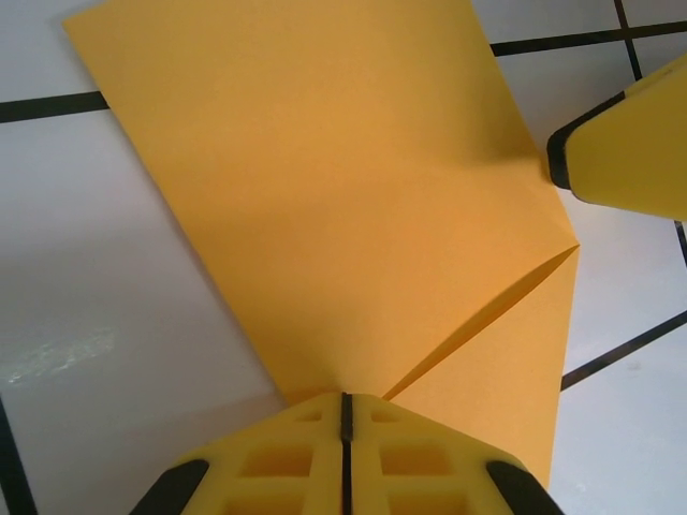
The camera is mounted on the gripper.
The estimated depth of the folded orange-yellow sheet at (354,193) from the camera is 10.5 centimeters.
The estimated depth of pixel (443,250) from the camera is 11.3 centimeters.
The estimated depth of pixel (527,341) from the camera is 12.0 centimeters.
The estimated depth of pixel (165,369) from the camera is 8.8 centimeters.
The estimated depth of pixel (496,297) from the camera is 11.7 centimeters.
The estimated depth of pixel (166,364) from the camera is 8.8 centimeters.
